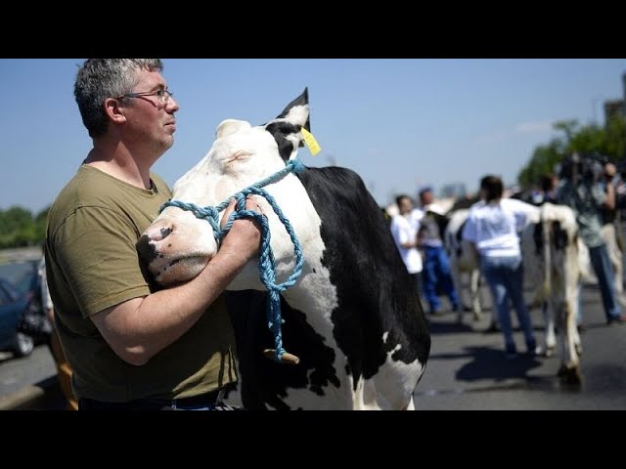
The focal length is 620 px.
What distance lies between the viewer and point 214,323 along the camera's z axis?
1984 mm

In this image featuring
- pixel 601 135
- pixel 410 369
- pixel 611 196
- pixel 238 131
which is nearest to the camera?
pixel 238 131

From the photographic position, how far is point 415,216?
33.3 feet

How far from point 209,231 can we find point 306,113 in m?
0.72

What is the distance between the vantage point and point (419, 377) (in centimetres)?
284

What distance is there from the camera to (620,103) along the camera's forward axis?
54844 millimetres

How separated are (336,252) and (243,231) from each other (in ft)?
1.80

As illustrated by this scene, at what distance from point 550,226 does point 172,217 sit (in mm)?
5426

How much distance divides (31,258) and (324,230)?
10567 mm

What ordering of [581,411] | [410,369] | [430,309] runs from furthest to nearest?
[430,309] → [410,369] → [581,411]

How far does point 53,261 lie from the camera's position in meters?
1.79

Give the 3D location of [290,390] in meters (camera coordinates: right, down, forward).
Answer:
(-0.09, 0.63, 2.48)

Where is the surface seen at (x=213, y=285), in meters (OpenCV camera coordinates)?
(-0.28, 0.14, 1.73)

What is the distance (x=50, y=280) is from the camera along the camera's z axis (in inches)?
72.5

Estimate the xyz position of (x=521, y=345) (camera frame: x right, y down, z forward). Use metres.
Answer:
(2.61, 1.39, 7.71)

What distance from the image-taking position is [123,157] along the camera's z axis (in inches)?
76.2

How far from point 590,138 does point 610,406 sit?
56.9 metres

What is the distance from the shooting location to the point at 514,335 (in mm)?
8383

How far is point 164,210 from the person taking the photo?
6.08ft

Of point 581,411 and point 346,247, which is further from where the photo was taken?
point 346,247

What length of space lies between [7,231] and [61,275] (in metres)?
7.44

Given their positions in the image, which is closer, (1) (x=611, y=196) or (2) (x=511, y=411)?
(2) (x=511, y=411)

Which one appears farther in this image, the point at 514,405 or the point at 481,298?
the point at 481,298
